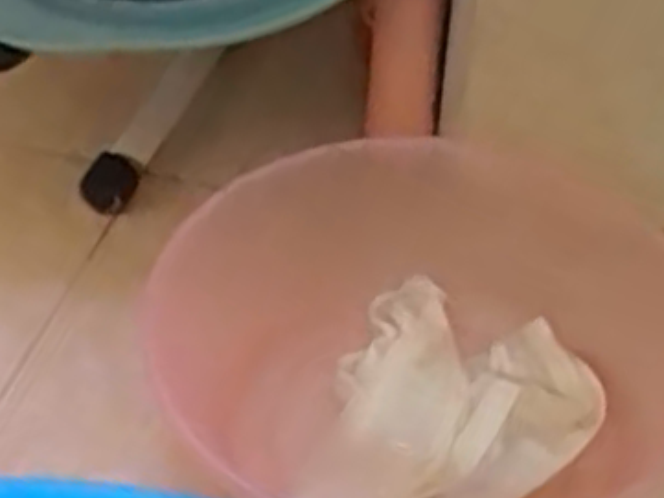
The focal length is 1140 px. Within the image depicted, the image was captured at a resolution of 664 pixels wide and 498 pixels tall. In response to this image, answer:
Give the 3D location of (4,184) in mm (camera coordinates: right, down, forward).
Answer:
(-223, -43, 813)

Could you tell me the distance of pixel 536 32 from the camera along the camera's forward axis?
74.4 cm

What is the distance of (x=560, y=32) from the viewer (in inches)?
29.11

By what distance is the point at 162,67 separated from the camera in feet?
2.775

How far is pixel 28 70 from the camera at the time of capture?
2.890 feet

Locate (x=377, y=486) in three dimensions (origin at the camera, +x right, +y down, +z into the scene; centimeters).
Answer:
(2.4, 12.7, 60.0)

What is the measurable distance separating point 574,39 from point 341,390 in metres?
0.279

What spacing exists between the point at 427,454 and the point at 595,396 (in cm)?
11.0

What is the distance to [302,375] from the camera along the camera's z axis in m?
0.676

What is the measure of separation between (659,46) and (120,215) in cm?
37.3

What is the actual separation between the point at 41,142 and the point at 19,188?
0.052 m

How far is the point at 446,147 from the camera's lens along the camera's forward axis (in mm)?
696

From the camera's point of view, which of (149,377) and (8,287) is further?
(8,287)

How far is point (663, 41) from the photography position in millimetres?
721

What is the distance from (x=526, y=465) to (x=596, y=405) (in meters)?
0.061

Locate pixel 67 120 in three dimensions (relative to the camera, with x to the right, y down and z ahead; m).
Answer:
(-0.191, -0.092, 0.861)

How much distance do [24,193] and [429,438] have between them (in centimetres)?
36.3

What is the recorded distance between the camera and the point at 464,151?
0.699 m

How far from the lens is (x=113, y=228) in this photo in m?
0.781
